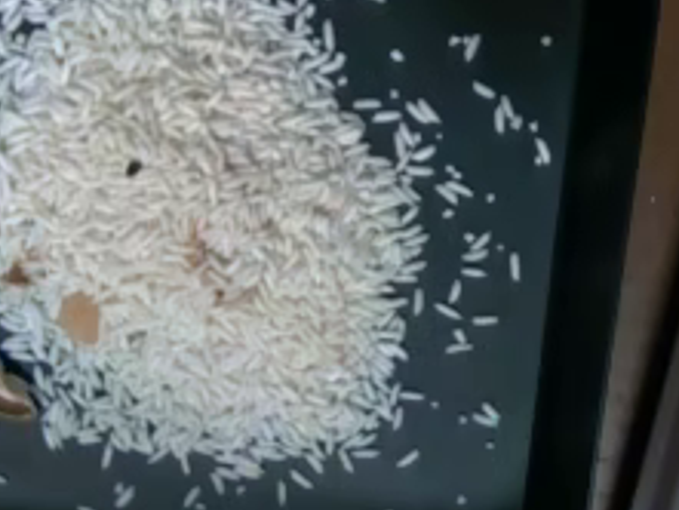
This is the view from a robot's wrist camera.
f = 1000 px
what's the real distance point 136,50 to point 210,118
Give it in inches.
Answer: 0.9
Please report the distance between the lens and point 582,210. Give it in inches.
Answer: 9.2
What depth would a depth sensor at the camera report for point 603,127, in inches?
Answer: 8.8
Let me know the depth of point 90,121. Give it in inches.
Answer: 9.6
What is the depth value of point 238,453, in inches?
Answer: 10.3
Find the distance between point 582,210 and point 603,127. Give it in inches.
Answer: 0.9
